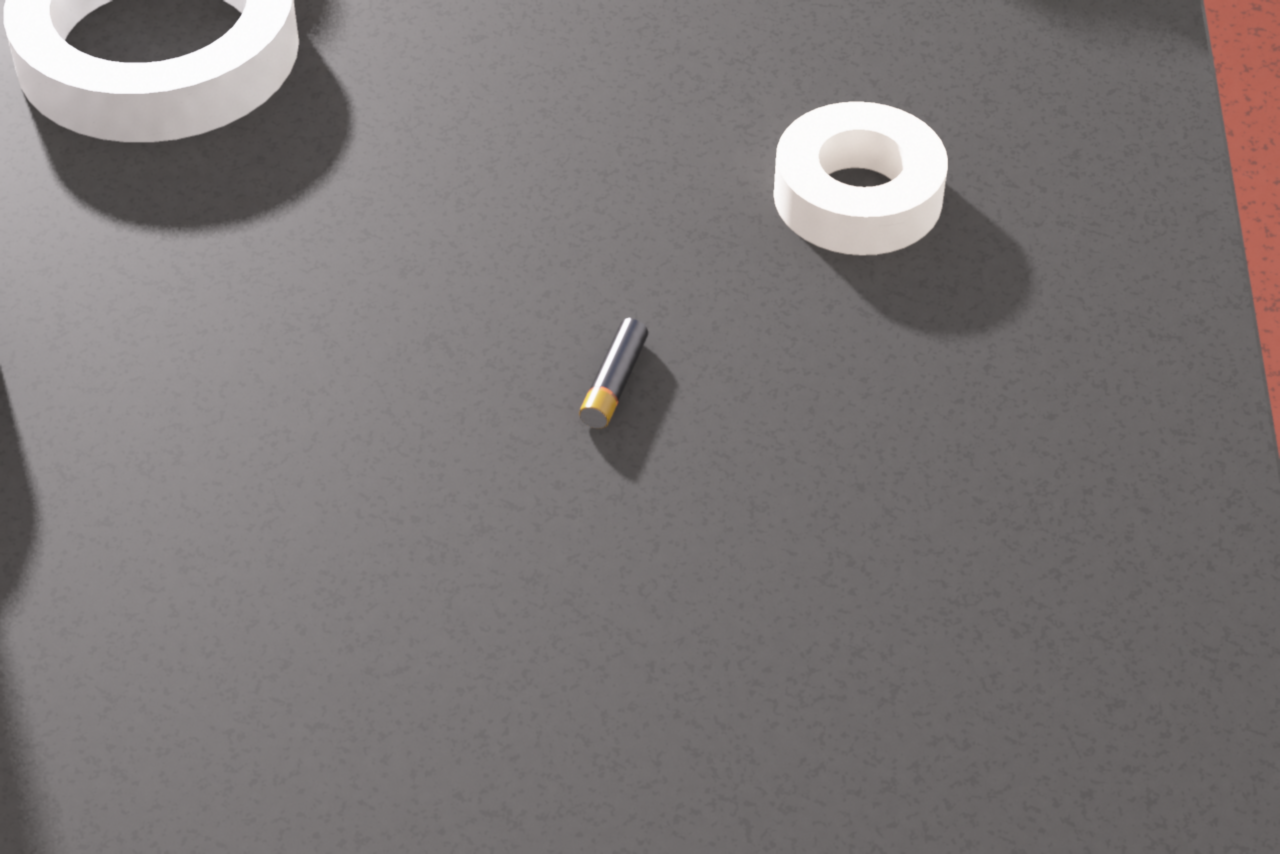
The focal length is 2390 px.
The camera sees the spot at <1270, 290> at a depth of 2.147 metres.
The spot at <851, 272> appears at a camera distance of 0.856 metres.
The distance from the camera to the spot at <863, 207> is 0.851 metres.
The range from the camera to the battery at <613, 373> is 0.808 metres.
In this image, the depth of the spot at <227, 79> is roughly 0.894 metres.
